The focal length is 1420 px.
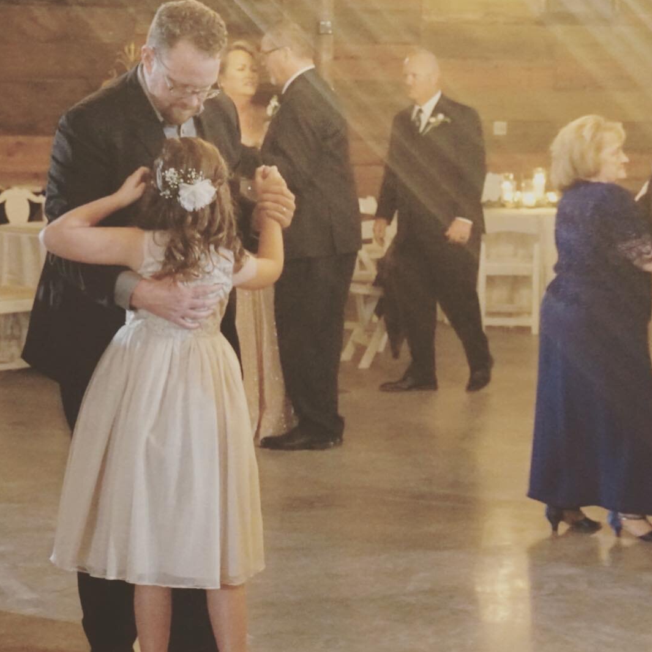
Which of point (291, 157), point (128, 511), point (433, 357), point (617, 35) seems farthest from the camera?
point (617, 35)

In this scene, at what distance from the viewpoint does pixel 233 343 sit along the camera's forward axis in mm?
3244

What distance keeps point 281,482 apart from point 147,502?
2420 millimetres

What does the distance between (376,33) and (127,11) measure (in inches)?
81.5

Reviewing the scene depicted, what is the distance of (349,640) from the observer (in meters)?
3.52

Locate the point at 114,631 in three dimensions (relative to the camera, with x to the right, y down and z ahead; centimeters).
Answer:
(-48, 69, 318)

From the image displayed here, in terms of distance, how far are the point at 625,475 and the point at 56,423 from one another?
296 centimetres

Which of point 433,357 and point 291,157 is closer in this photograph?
point 291,157

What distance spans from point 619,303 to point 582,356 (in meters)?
0.20

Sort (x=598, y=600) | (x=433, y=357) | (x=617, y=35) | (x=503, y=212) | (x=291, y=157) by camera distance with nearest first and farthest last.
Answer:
(x=598, y=600) < (x=291, y=157) < (x=433, y=357) < (x=503, y=212) < (x=617, y=35)

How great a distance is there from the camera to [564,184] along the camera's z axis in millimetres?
4393

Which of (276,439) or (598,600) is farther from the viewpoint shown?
(276,439)

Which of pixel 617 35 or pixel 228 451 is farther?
pixel 617 35

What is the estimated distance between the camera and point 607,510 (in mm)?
4899

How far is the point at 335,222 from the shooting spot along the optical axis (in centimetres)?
581

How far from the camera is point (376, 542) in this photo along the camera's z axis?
4433 millimetres

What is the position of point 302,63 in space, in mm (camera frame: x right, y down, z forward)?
(-96, -1054, 5687)

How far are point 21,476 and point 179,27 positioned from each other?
2924 millimetres

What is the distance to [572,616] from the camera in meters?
3.72

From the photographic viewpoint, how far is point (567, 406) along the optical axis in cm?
444

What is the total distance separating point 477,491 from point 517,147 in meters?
7.29

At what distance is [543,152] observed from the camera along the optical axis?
474 inches

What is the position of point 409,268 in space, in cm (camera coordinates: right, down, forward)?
(44, -30, 740)
